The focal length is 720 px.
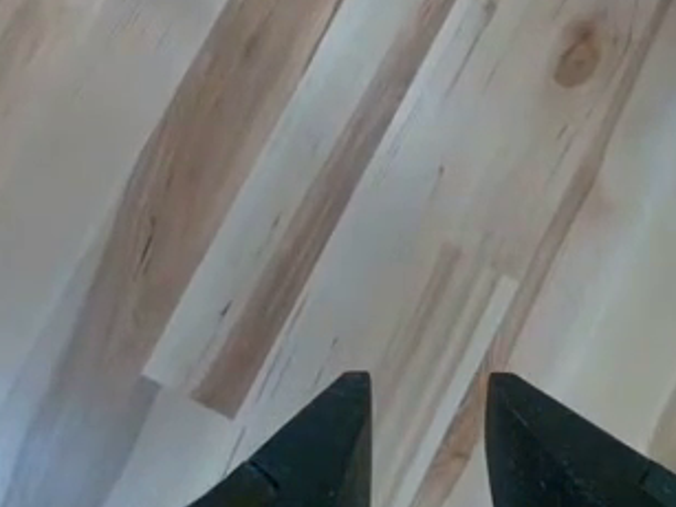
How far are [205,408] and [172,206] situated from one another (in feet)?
0.291

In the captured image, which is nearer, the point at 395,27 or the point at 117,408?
the point at 117,408

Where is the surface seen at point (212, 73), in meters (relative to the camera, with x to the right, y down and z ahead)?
(-0.054, -0.078, 0.318)

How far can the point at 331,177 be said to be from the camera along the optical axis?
1.057 ft

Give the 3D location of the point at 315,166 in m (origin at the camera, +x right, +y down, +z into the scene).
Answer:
(-0.009, -0.039, 0.322)

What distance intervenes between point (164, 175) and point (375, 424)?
14.4cm

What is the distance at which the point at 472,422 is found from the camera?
0.325 m

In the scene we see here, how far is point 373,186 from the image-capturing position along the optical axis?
32.4 centimetres

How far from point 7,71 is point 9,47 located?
10 mm

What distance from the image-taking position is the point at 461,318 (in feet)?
1.071

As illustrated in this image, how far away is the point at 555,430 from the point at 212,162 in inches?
10.02

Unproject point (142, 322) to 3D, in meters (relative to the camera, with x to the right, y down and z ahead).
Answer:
(-0.083, 0.030, 0.308)

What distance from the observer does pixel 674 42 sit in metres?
0.348

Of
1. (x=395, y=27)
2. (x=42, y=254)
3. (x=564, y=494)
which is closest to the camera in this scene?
(x=564, y=494)

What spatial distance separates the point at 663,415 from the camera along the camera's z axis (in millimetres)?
337

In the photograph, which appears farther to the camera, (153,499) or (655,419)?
(655,419)

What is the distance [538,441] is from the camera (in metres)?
0.080

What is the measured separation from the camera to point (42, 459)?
0.984 ft

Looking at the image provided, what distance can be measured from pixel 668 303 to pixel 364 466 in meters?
0.299

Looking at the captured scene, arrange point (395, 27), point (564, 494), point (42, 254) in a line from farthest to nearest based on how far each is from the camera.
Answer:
point (395, 27) → point (42, 254) → point (564, 494)

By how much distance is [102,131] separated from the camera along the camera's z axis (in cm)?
31.0

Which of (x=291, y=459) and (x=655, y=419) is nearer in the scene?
(x=291, y=459)

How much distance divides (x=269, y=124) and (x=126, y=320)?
0.105 m
